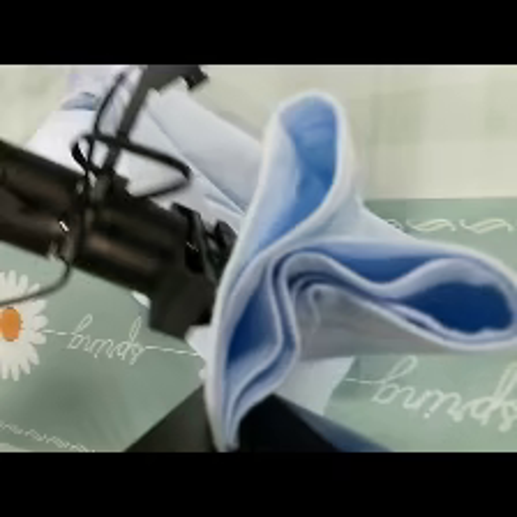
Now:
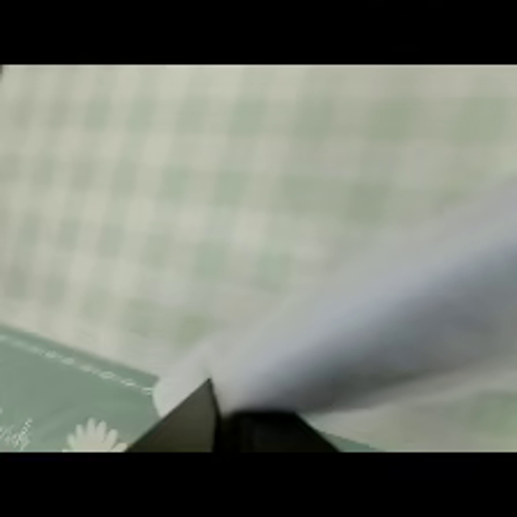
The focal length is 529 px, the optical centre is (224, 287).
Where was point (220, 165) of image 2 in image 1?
out of view
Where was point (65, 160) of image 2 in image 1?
out of view
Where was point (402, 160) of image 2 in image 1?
out of view
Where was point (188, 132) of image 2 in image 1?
out of view
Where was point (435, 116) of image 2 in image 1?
out of view
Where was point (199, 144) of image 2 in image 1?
out of view
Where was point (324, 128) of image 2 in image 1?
out of view
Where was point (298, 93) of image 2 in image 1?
out of view
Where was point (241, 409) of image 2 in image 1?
on the gripper
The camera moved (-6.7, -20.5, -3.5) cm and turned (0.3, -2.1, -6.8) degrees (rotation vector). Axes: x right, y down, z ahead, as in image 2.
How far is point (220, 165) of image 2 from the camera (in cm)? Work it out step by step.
Same point in image 1: out of view, so can't triangulate
Depth by eye ≈ 60.0 cm
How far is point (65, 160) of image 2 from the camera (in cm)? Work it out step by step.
Same point in image 1: out of view, so can't triangulate
Depth by eye ≈ 74.5 cm
